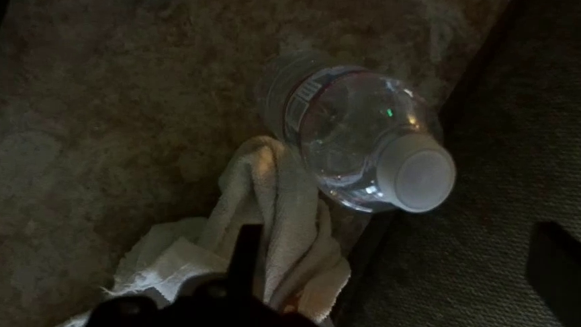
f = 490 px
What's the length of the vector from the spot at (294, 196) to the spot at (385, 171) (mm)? 150 mm
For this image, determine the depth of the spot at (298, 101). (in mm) 243 mm
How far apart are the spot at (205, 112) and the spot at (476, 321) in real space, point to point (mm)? 228 mm
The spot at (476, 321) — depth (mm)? 311 mm
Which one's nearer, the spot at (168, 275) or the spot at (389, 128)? The spot at (389, 128)
